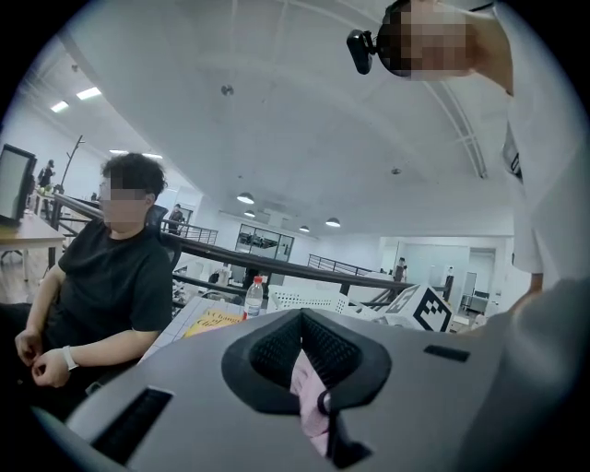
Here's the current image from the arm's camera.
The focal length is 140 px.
range to the spot at column 371, row 122:
1.87 metres
closest between the spot at column 394, row 221 and the spot at column 394, row 257:
the spot at column 394, row 221
the spot at column 371, row 122 → the spot at column 192, row 167 length:
3.99 metres
the spot at column 408, row 220 z distance from camera:
3.15 metres
the spot at column 207, row 135 / the spot at column 394, row 221 distance:
5.30 metres
measured depth of the spot at column 207, row 135:
2.42 metres
3D dist the spot at column 408, row 220 to the spot at column 206, row 150:
5.55 metres
